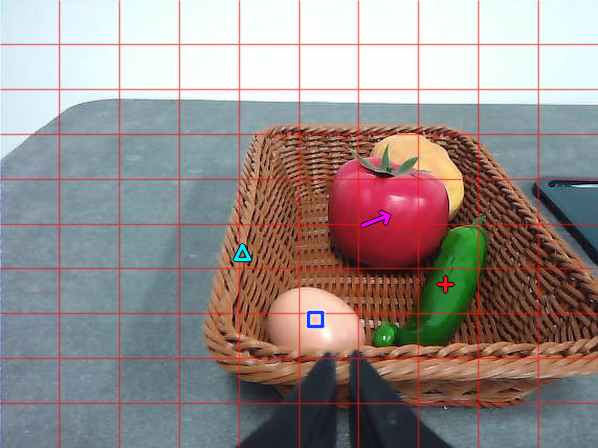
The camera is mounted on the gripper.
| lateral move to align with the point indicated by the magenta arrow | 3 cm right. |
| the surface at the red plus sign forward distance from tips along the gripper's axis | 16 cm. |
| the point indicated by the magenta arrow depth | 31 cm. |
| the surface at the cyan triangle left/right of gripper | Left. |
